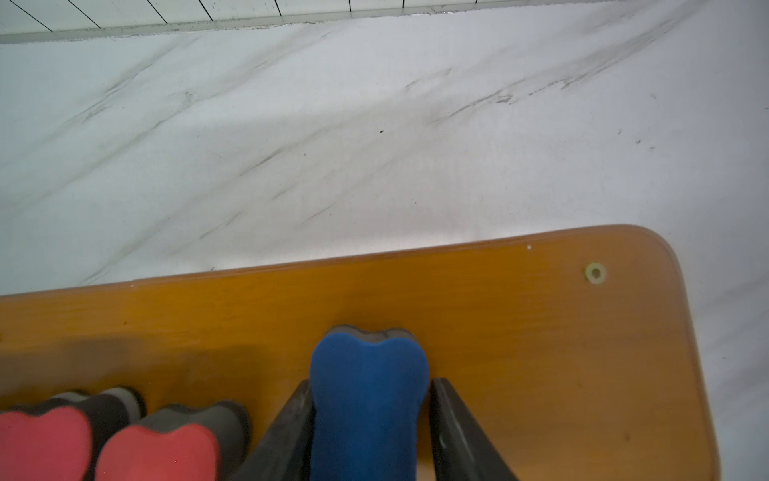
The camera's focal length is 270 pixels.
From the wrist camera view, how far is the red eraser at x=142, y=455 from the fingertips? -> Estimated at 7.4 centimeters.
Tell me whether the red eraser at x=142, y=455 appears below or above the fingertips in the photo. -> In the photo, the red eraser at x=142, y=455 is below the fingertips.
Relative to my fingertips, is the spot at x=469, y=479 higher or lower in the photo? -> The spot at x=469, y=479 is lower in the photo.
